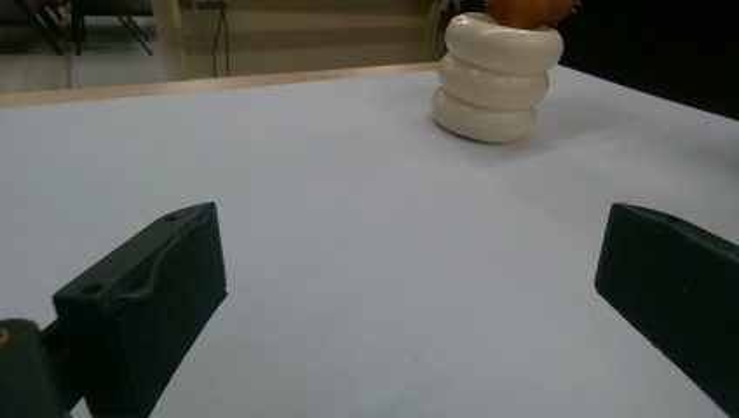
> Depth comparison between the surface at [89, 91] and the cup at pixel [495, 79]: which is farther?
the surface at [89, 91]
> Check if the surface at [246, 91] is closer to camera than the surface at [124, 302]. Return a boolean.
false
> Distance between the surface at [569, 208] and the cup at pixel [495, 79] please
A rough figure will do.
0.13 metres
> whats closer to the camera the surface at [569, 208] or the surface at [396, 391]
the surface at [396, 391]
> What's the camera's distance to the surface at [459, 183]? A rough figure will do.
0.30 metres
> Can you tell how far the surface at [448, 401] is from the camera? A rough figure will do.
0.15 metres
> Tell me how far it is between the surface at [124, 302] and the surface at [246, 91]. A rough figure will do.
0.39 metres
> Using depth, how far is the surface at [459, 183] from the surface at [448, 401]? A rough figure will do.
0.18 metres
